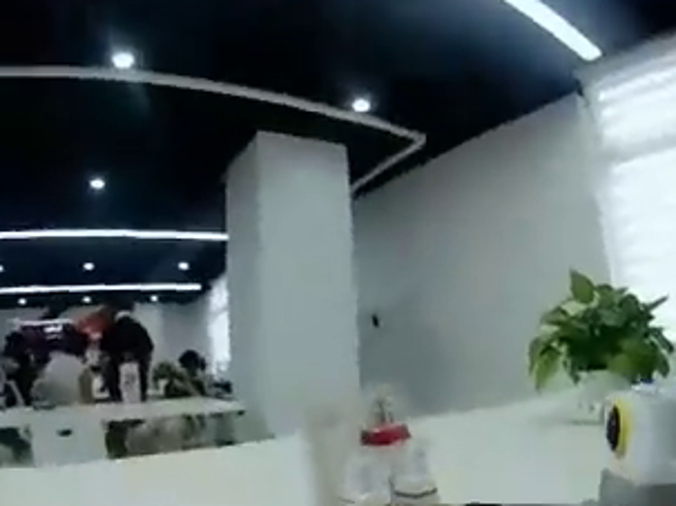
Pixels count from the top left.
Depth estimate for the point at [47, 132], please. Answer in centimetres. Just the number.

291.9

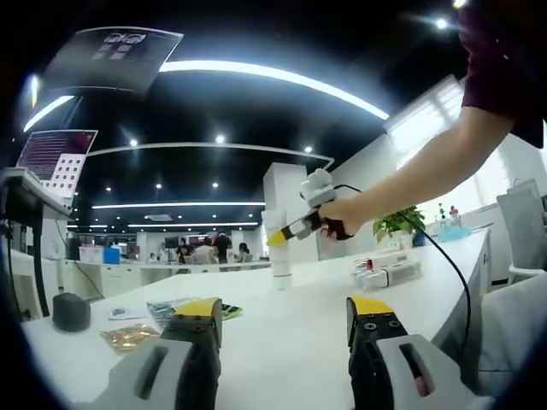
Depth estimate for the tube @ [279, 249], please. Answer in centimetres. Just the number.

37.7

